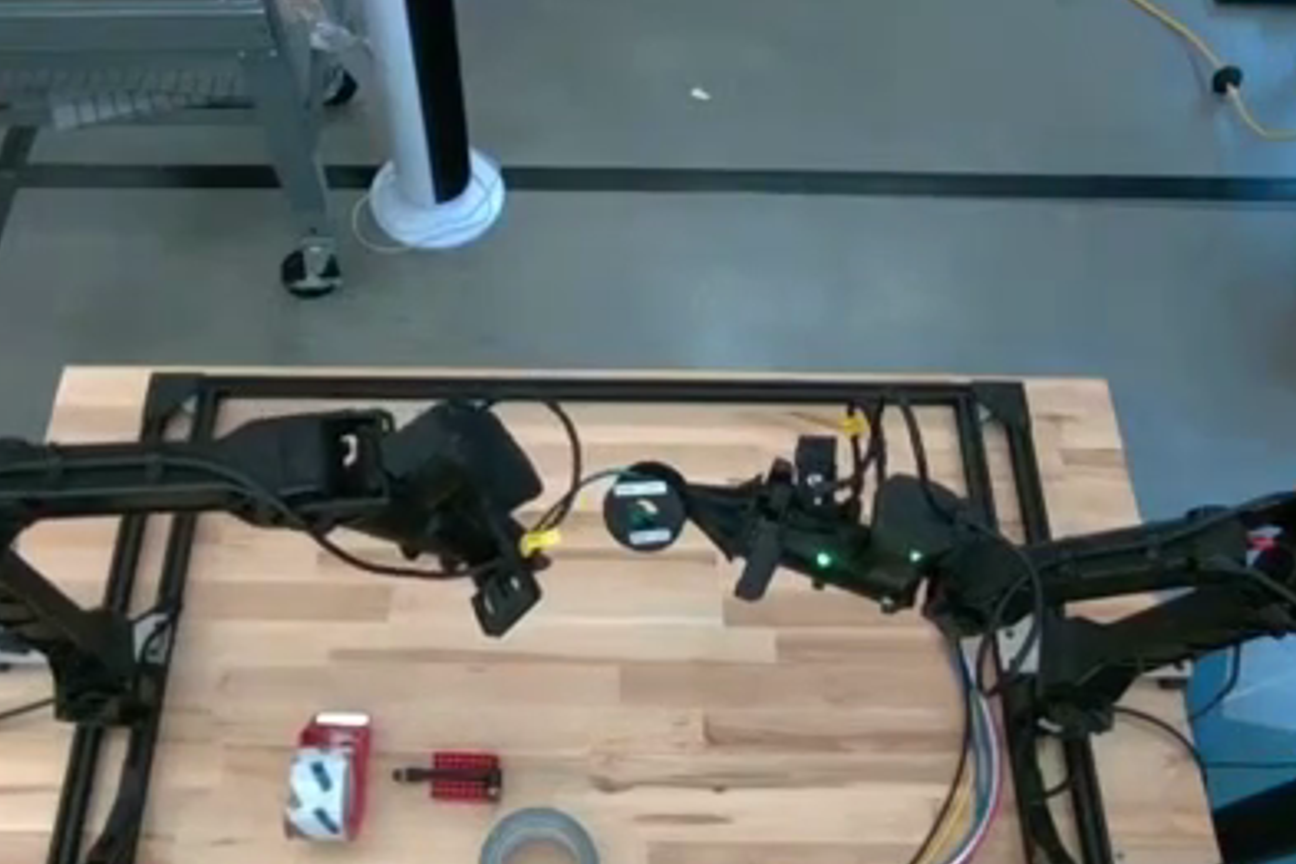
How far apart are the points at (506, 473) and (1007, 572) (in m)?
0.393
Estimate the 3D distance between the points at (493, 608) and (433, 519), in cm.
8.1
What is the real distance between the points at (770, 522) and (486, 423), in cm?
22.5
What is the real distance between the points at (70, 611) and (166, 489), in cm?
25.5
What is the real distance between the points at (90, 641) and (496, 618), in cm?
36.7
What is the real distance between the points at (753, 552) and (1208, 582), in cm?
30.9
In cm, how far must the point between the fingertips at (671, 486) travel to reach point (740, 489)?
5.7
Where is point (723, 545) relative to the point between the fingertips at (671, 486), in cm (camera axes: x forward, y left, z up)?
-1.5, -4.2, -5.0
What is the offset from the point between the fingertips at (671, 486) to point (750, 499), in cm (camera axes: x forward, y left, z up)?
-4.4, -5.9, -1.3
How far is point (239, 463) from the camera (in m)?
0.701
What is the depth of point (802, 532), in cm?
83.9
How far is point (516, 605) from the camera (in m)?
0.795
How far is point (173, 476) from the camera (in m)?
0.689
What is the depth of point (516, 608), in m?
0.799
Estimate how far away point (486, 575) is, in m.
0.815
